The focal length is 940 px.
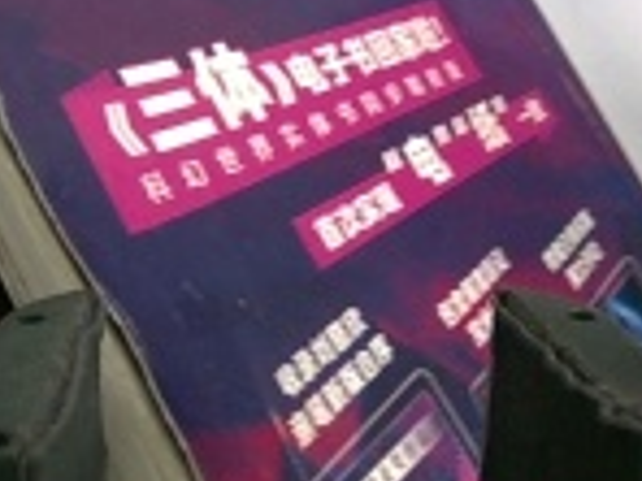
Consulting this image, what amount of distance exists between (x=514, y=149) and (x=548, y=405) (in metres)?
0.15

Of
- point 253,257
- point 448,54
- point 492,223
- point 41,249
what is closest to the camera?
point 41,249

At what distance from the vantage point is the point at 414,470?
0.15 metres

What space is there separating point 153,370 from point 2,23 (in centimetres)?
5.7

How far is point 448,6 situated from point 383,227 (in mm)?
91

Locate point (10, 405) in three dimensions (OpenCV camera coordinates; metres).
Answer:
(-0.025, 0.013, 0.072)

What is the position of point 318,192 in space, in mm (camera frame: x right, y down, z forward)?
(-1, -8, 171)

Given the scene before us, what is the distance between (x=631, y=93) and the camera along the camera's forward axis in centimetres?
35.8

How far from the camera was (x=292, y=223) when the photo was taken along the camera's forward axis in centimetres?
16.2

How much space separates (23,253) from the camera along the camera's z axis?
126 mm

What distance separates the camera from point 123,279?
0.13 m

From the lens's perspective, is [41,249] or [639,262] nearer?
[41,249]

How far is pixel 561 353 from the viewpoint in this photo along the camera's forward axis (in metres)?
0.09

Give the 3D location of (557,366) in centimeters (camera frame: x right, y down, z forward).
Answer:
(2.2, 1.2, 9.0)

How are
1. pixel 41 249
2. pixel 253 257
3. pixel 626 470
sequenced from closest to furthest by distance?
pixel 626 470, pixel 41 249, pixel 253 257

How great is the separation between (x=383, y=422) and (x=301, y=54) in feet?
0.26

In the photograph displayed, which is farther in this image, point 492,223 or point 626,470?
point 492,223

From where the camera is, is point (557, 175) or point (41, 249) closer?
point (41, 249)

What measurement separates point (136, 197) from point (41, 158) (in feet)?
0.06

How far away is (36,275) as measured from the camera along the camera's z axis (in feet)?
0.41

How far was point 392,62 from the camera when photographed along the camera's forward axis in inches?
8.38

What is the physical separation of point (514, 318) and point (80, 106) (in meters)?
0.07

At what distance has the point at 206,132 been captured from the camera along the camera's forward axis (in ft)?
0.52
